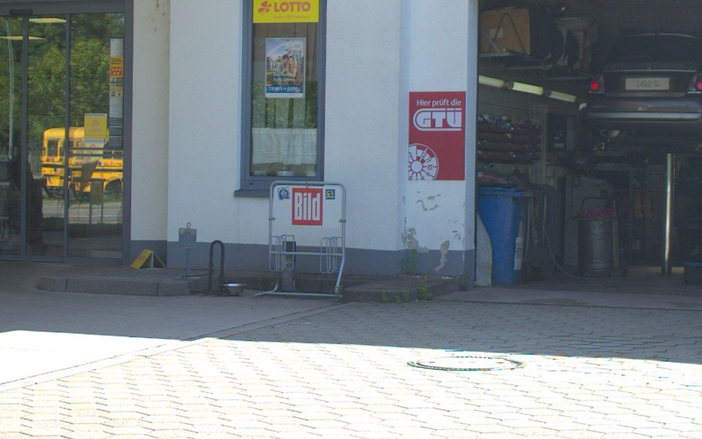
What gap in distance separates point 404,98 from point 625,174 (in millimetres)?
6766

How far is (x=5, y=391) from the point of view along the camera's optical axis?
9.46m

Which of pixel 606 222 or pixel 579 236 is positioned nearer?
pixel 606 222

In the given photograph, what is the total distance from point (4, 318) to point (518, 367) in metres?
4.64

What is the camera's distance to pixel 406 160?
17.8m

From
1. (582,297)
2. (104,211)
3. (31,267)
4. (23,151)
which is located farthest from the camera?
(23,151)

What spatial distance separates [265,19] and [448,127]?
89.3 inches

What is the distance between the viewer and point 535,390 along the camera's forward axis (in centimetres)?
983

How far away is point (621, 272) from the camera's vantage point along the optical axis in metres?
18.7

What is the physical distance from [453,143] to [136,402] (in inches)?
356

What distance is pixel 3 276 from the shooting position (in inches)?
682

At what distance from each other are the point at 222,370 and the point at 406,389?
129cm

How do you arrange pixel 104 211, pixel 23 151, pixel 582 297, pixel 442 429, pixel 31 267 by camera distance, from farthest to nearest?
pixel 23 151, pixel 104 211, pixel 31 267, pixel 582 297, pixel 442 429

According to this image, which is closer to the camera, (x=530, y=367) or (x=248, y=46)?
(x=530, y=367)

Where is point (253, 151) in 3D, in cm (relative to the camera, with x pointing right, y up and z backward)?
(-103, 71, -1842)

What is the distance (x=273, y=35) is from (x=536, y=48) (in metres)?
2.94

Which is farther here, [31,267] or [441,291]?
[31,267]

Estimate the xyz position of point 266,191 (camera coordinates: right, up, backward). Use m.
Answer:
(-0.89, 0.29, -18.34)

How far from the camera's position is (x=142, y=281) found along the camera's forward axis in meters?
17.0

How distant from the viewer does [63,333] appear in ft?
41.1

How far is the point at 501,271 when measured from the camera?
1843cm

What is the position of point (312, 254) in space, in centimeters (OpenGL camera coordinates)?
(-40, -35, -1811)

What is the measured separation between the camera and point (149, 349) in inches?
462
